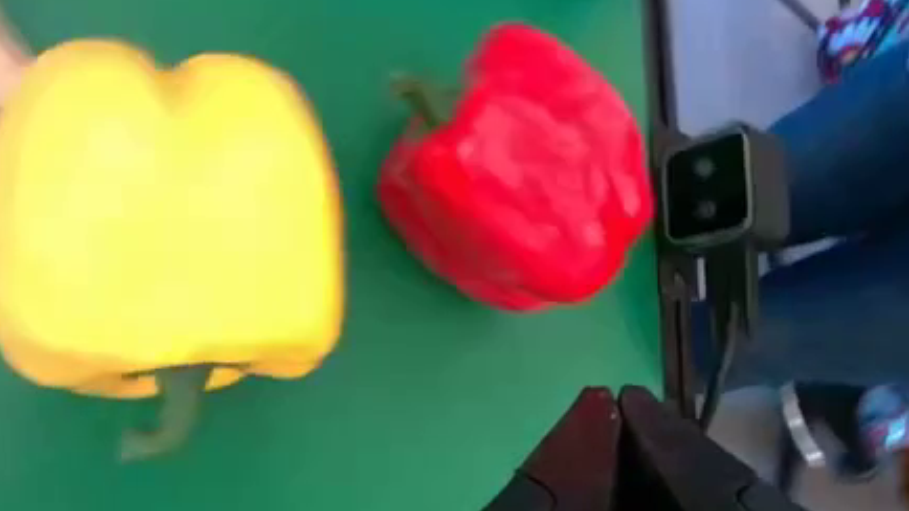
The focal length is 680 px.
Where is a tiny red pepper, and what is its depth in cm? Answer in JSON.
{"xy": [516, 195], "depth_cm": 19.2}
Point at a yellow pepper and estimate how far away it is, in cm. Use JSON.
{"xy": [158, 202], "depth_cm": 13.3}
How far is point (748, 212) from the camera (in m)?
0.276
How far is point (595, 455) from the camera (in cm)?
7.9
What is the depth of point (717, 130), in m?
0.288
